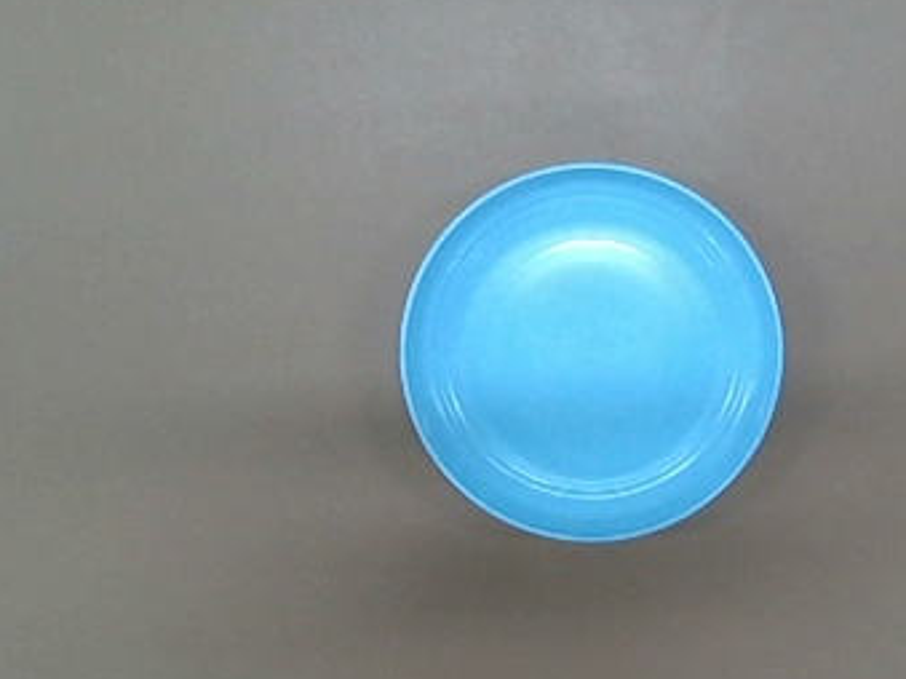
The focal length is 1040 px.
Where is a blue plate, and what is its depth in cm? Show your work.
Position in the image: (591, 343)
Endpoints: (402, 352), (781, 352)
Size in the image = 781 − 402 = 379 px
Real size ≈ 19.6 cm
Depth = focal length × real size ÷ size in the image = 1040 × 19.6 ÷ 379 = 53.8 cm
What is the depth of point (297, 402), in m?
0.563
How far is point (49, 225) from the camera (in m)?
0.545
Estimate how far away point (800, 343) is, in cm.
55.9
